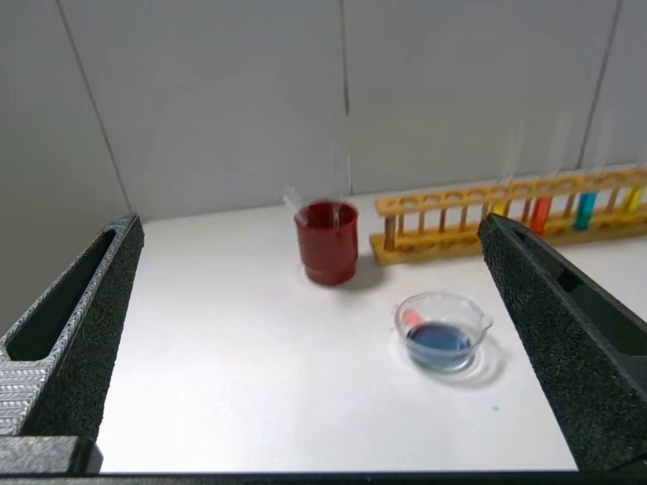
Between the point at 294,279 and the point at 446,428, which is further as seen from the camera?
the point at 294,279

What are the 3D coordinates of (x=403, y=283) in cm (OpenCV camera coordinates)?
(9.7, 5.1, 55.0)

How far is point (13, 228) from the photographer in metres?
0.786

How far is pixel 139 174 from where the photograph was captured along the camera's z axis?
73.9 centimetres

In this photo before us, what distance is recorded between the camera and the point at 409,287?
1.783ft

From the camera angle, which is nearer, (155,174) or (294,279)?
(294,279)

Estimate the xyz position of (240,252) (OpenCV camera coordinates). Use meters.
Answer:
(-0.126, 0.015, 0.646)

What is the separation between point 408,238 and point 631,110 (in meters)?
0.448

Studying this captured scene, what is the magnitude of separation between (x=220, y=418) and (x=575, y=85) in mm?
707

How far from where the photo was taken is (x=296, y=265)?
610 millimetres

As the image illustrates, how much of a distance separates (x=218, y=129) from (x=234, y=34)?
5.88 inches

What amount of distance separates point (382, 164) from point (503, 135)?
20.1 cm

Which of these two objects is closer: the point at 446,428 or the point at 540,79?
the point at 446,428

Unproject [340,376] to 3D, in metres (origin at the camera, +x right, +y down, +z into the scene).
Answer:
(0.016, 0.137, 0.447)

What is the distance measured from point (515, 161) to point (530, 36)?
0.198m

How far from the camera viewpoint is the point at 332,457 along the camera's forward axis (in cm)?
37.6

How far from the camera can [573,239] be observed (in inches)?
23.71

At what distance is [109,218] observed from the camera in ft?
2.585

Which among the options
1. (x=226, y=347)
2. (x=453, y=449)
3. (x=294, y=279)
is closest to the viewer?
(x=453, y=449)

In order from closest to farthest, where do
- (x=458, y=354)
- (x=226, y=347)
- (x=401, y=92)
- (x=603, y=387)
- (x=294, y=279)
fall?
(x=603, y=387) < (x=458, y=354) < (x=226, y=347) < (x=294, y=279) < (x=401, y=92)

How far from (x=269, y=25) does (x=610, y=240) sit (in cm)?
54.8

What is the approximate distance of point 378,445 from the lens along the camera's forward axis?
0.382m

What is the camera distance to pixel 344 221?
1.945 ft
